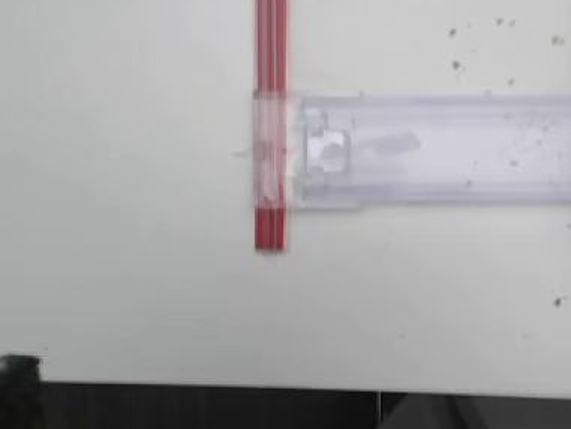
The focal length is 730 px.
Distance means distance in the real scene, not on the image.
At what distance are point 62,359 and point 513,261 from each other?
0.161 m

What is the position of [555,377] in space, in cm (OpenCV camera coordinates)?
(9.2, 5.6, 24.7)

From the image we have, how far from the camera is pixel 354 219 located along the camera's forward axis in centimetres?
25.2

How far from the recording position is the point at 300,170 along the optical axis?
25.1 cm

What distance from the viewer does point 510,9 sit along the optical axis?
0.243 m

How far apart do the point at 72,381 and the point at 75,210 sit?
61 millimetres

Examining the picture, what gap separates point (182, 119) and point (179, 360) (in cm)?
8.5

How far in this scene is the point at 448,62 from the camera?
0.246 m

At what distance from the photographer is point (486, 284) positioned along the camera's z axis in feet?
0.815

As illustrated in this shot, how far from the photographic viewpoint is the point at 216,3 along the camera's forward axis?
253 mm

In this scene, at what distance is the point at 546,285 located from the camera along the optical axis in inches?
9.70

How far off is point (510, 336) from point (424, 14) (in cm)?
11.3

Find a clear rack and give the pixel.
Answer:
[462,150]

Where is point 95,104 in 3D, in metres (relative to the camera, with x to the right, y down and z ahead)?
(-0.066, -0.038, 0.258)

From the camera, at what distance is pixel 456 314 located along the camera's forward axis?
250 mm
